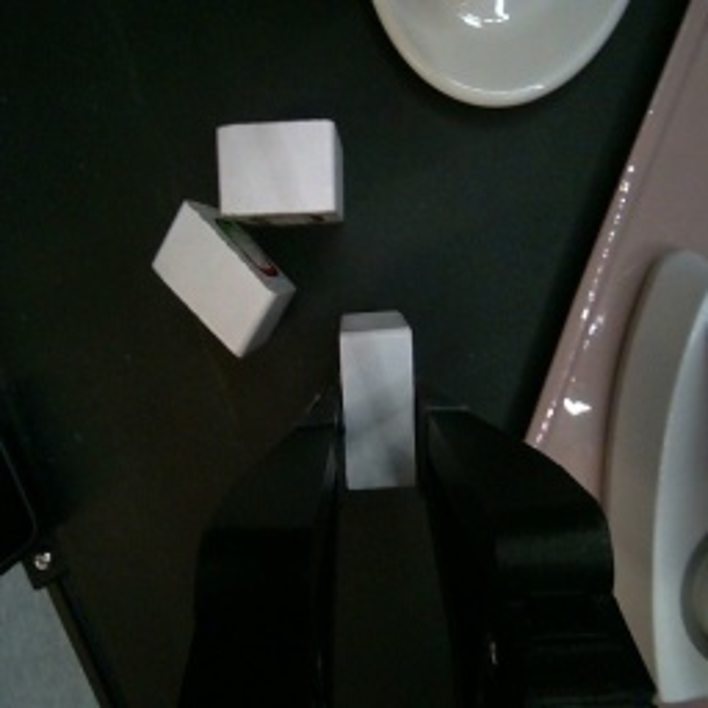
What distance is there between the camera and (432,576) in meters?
0.191

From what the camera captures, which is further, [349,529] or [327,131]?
[349,529]

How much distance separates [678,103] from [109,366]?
0.247 m

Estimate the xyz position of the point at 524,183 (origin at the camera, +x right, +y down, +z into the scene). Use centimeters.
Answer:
(6.9, -5.2, 17.7)

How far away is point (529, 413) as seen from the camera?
18.5cm

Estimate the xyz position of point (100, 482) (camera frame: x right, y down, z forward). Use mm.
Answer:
(-113, 44, 191)

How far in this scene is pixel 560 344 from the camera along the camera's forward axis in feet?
0.589

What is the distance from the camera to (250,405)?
0.187 m

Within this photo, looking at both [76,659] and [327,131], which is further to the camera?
[76,659]

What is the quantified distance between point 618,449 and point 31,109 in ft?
0.864

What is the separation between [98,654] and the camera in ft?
0.650

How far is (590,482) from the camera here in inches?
7.28

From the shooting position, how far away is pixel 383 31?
0.174 metres

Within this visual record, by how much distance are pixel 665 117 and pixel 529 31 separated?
2.33 inches

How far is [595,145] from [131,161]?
19.2 centimetres

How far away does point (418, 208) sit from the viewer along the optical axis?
179 mm

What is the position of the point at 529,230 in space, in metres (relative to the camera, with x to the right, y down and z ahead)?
(0.071, -0.037, 0.178)

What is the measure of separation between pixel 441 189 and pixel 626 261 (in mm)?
79

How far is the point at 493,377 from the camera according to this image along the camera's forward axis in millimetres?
184
